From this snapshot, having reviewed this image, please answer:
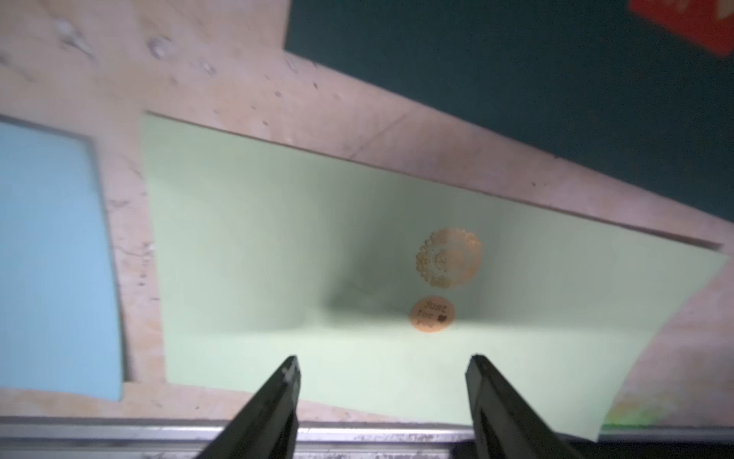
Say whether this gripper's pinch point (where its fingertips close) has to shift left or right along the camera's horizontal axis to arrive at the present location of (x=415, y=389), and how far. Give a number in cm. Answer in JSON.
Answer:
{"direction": "right", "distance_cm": 1.9}

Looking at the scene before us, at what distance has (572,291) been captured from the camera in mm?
112

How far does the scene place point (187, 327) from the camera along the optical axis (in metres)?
0.111

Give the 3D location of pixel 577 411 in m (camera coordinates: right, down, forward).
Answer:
(0.113, 0.099, 0.145)

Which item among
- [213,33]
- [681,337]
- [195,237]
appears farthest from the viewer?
[681,337]

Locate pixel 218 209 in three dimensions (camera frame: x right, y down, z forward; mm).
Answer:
(-56, -5, 91)

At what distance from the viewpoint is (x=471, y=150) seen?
8.7cm

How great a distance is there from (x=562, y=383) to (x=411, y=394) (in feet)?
0.262

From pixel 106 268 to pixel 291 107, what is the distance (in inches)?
3.72

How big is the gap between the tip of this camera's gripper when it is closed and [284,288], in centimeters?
4.7

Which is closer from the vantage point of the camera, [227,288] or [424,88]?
[424,88]

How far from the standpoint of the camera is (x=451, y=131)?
85mm

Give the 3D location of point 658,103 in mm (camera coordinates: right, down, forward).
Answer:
(92, -37, 84)

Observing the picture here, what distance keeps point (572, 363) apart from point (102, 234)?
8.31 inches

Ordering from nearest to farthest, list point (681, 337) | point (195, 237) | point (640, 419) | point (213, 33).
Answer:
point (213, 33), point (195, 237), point (681, 337), point (640, 419)

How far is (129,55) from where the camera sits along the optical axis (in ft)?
0.240

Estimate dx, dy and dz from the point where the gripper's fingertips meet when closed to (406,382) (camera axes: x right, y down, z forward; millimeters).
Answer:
(14, 24, 35)

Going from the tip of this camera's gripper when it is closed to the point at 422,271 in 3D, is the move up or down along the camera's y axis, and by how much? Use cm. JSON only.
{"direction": "up", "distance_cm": 3.3}

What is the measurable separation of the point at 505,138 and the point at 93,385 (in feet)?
0.676

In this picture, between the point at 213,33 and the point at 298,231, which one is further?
the point at 298,231

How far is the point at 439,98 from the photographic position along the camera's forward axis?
8.0cm

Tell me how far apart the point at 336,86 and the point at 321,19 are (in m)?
0.016

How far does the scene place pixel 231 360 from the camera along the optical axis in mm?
119

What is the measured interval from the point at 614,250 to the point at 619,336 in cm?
4.9

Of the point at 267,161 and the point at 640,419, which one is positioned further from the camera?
the point at 640,419

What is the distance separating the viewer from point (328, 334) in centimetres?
11.6

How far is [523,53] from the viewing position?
0.077 metres
